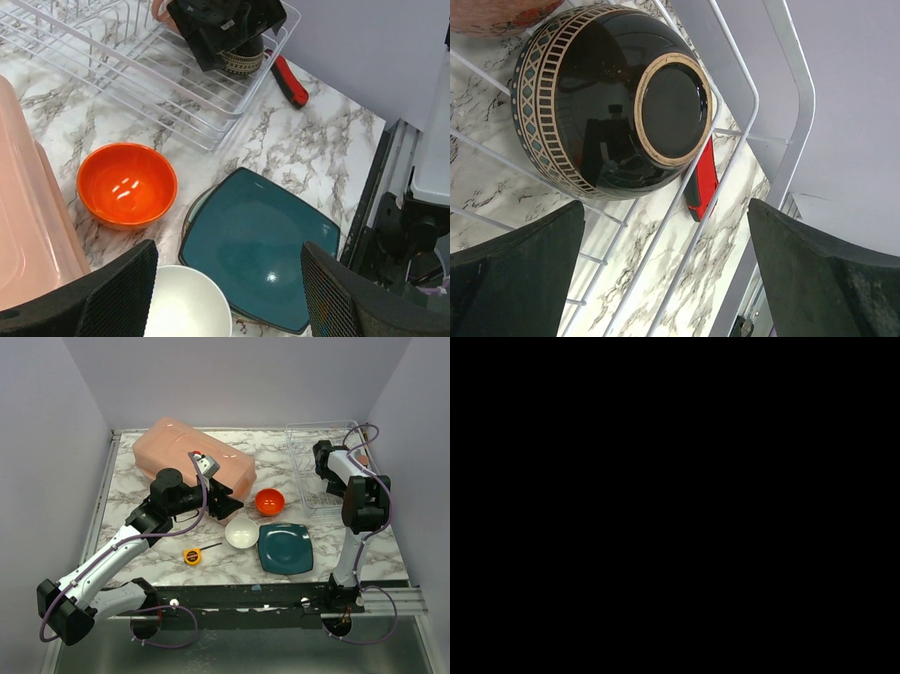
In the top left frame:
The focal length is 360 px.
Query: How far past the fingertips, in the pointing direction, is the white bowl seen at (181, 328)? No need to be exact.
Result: 0.07 meters
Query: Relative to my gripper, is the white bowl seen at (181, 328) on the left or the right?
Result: left
